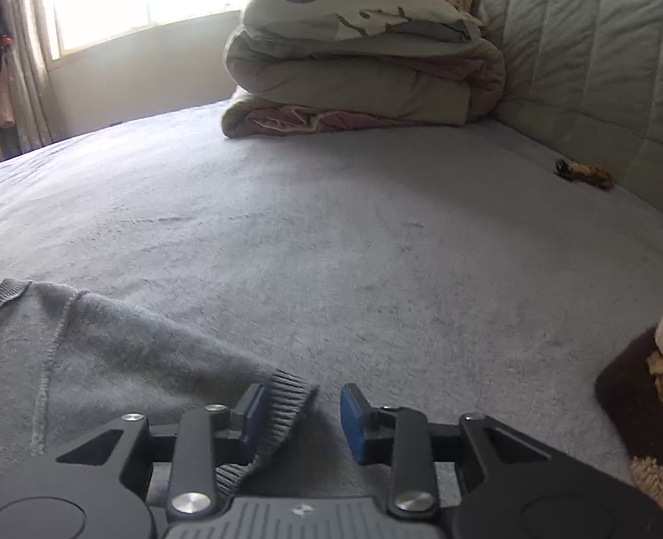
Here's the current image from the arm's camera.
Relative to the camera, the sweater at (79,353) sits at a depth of 19 cm.
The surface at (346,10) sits 50 cm from the camera.
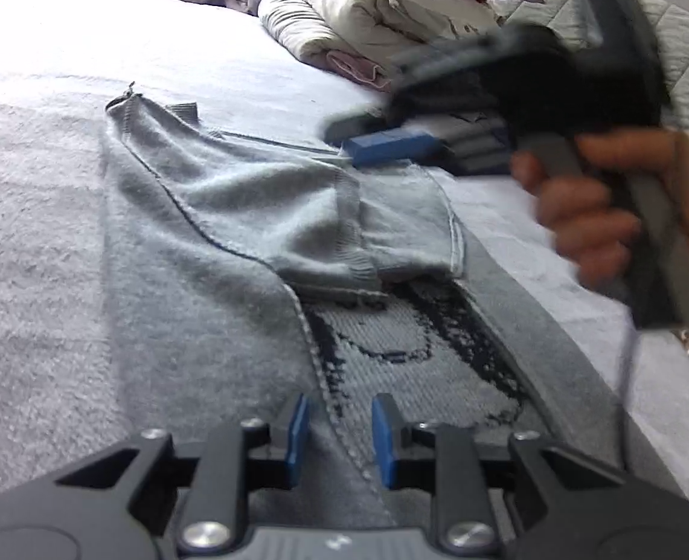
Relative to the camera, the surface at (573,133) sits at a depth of 19 cm.
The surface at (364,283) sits 25 cm from the camera.
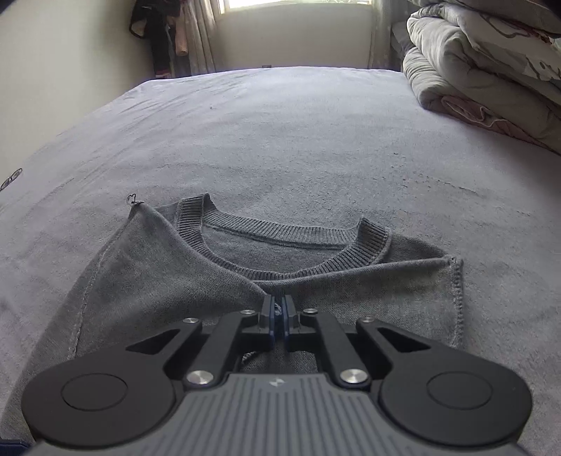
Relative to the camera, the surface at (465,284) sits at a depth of 16 cm.
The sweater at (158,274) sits 19 cm from the camera.
